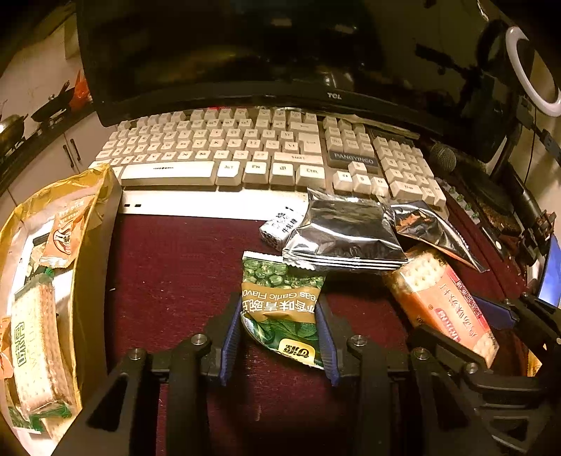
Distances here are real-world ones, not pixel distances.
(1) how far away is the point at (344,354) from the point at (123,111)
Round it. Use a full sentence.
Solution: The vector from the point at (123,111) to the point at (344,354) has a length of 0.38 m.
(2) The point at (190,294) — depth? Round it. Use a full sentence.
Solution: Seen from the camera, the point at (190,294) lies at a depth of 0.13 m.
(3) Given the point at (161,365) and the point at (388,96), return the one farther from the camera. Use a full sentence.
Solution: Comparing how far the point at (161,365) and the point at (388,96) are from the camera, the farther is the point at (388,96).
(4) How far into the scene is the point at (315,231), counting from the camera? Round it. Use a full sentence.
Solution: The range from the camera to the point at (315,231) is 0.13 m.
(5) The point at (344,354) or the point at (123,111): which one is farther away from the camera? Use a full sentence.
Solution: Between the point at (344,354) and the point at (123,111), the one lying at greater depth is the point at (123,111).
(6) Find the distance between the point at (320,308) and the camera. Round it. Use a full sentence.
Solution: From the look of it, the point at (320,308) is 0.10 m from the camera.
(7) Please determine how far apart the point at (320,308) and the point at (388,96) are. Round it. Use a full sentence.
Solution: Measured point to point, the point at (320,308) and the point at (388,96) are 0.29 m apart.
